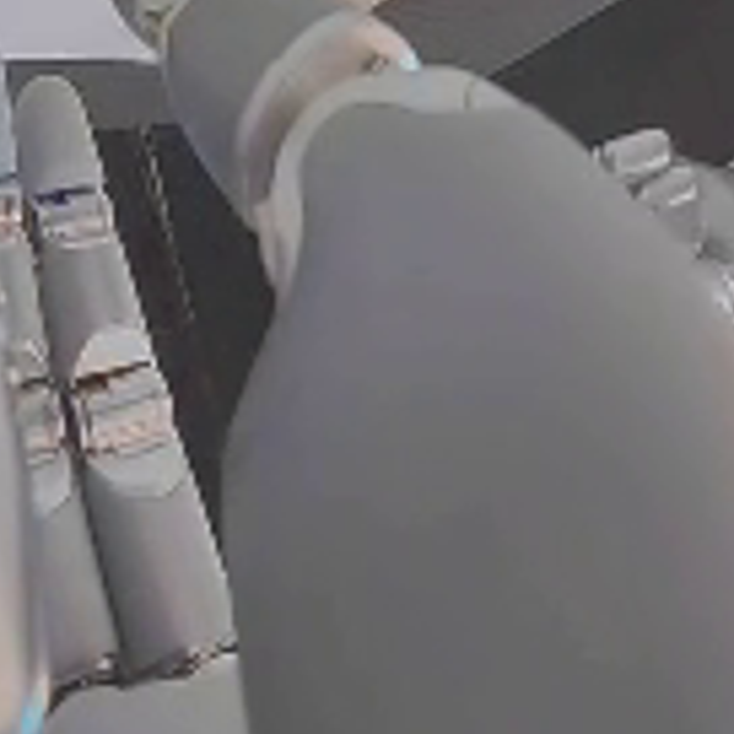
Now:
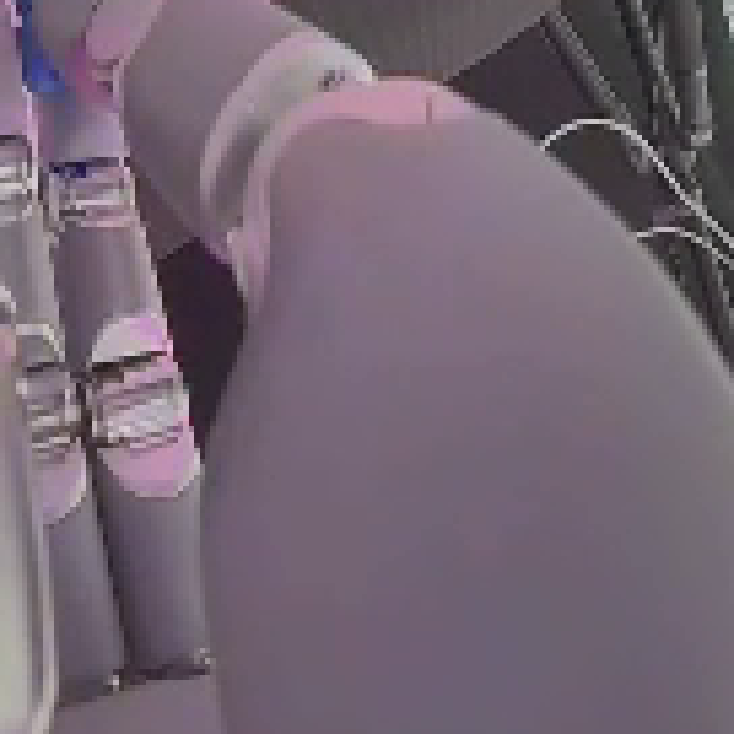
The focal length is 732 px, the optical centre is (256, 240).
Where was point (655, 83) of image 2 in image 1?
out of view
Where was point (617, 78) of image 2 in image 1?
out of view
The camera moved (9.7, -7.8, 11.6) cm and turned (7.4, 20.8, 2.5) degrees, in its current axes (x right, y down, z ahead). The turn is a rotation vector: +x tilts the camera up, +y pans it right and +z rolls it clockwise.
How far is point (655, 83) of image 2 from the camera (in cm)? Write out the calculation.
Same point in image 1: out of view, so can't triangulate
Depth by eye ≈ 64.9 cm
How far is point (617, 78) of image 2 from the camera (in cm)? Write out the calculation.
Same point in image 1: out of view, so can't triangulate
Depth by eye ≈ 68.4 cm
